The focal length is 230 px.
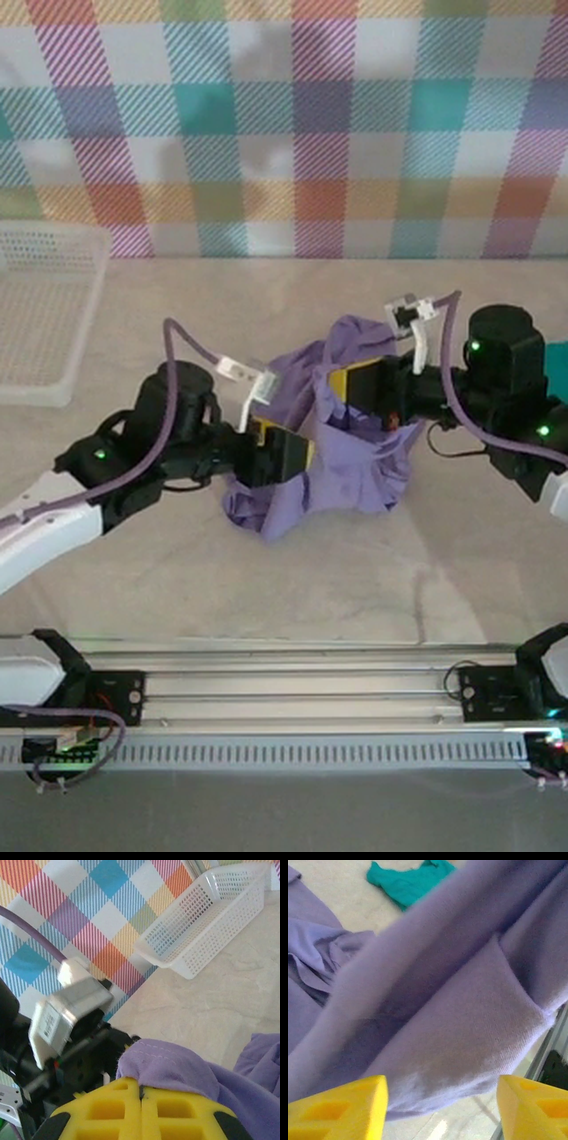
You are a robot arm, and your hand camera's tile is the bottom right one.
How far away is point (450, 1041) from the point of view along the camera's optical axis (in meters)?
0.107

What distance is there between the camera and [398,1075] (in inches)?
4.26

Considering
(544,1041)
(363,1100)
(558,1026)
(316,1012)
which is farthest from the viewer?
(558,1026)

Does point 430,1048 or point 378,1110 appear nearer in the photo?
point 378,1110

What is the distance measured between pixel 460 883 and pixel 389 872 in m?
0.438

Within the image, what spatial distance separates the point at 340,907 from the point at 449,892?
37.1 centimetres

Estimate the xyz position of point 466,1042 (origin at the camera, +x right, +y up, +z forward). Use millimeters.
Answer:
(18, -20, 107)

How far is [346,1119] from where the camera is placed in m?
0.061

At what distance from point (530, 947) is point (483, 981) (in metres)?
0.024

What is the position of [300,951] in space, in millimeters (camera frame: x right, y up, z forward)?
(-160, 61, 296)

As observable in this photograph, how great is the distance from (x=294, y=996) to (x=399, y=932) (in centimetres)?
22.2

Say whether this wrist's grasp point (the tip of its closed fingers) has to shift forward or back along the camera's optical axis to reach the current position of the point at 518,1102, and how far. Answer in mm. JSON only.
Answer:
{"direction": "back", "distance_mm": 23}

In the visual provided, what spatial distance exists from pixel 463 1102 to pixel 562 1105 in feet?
0.997

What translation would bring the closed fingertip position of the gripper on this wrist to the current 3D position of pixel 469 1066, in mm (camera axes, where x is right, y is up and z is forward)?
(14, 3, 17)

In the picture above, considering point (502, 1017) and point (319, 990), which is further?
point (319, 990)

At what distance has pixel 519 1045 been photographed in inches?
4.09

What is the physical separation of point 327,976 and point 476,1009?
262 mm

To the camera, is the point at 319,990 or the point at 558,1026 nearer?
the point at 319,990

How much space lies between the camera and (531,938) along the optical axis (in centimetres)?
9.6

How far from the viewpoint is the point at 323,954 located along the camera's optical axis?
314mm

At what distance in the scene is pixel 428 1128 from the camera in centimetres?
30.5

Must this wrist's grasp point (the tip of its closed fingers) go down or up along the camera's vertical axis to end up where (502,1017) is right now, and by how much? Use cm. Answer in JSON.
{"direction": "up", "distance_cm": 2.8}

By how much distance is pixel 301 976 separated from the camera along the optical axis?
0.931ft

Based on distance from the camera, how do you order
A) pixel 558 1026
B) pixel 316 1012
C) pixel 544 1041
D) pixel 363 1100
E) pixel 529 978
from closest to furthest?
pixel 363 1100
pixel 529 978
pixel 316 1012
pixel 544 1041
pixel 558 1026

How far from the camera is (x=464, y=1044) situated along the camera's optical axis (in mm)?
107

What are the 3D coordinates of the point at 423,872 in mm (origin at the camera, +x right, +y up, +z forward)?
(-11, 287, 513)

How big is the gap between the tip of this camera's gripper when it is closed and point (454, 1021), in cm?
3.0
